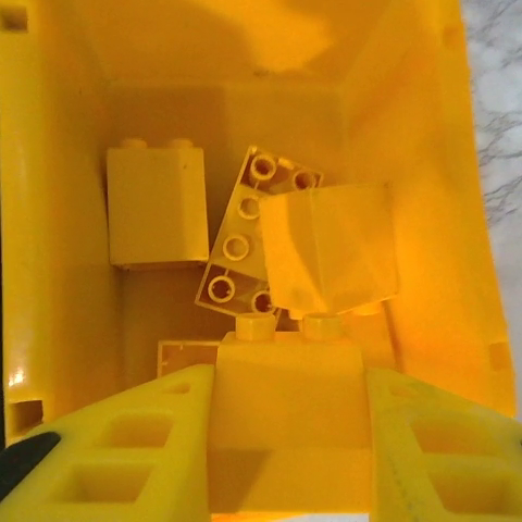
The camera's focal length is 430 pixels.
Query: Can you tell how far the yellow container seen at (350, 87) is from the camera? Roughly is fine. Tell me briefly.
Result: It's 7 inches away.
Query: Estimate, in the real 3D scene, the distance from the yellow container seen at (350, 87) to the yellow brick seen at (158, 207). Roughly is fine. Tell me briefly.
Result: 4 inches
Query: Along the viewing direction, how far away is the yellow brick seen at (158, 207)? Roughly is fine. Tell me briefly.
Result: Looks like 6 inches.
